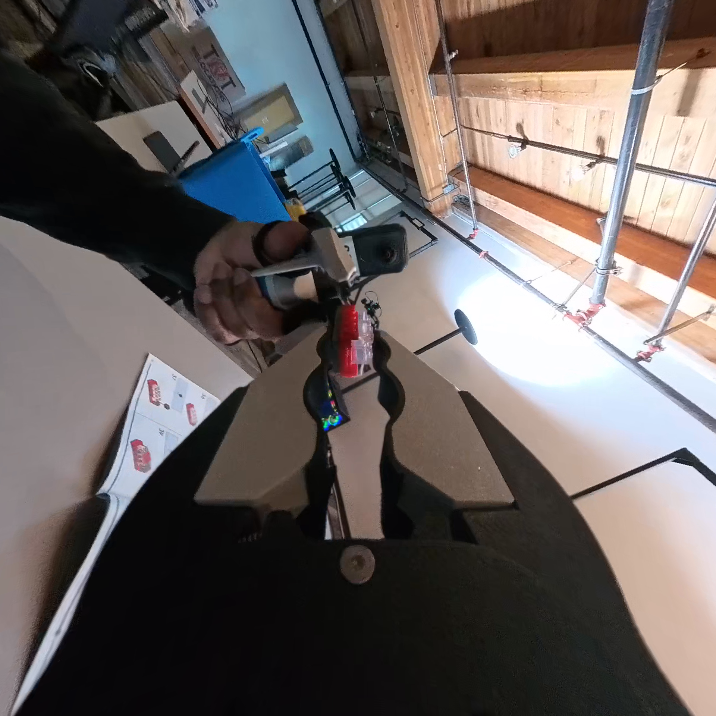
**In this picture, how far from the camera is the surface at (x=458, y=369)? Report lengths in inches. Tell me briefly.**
The surface at (x=458, y=369) appears at a camera distance of 124.2 in.

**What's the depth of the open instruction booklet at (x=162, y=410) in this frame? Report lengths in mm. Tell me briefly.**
The distance from the camera to the open instruction booklet at (x=162, y=410) is 378 mm.

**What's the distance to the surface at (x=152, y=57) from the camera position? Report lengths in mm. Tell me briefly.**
The estimated depth of the surface at (x=152, y=57) from the camera is 4166 mm.

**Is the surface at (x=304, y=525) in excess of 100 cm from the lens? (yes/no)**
No

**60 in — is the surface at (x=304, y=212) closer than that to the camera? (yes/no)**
Yes

